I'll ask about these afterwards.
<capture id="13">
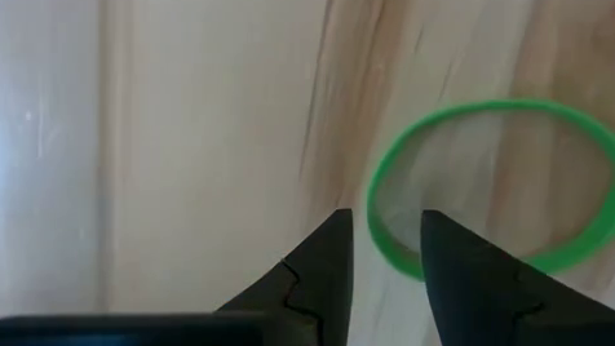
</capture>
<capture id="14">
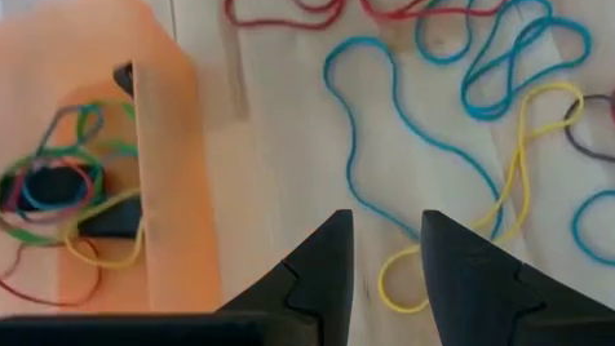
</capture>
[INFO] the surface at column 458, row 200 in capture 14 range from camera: 21.0 centimetres
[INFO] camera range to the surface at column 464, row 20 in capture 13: 8.9 centimetres
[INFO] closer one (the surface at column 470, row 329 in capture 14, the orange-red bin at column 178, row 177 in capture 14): the surface at column 470, row 329 in capture 14
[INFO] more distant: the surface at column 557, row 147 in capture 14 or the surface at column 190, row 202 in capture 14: the surface at column 190, row 202 in capture 14
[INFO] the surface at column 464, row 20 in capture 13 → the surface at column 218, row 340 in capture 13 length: 8.3 centimetres
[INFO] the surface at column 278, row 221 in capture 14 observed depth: 23.9 centimetres
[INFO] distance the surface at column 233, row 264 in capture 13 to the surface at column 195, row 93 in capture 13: 5.0 centimetres
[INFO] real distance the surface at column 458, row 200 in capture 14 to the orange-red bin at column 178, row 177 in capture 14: 14.4 centimetres
